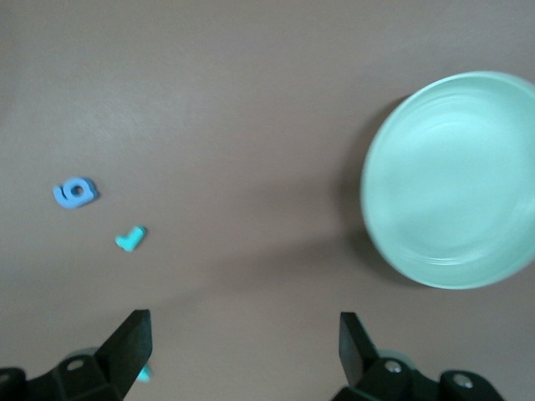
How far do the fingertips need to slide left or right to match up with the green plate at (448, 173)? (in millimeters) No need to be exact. 184 right
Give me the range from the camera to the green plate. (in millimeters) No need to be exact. 308
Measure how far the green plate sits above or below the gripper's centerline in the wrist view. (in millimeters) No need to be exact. 70 up
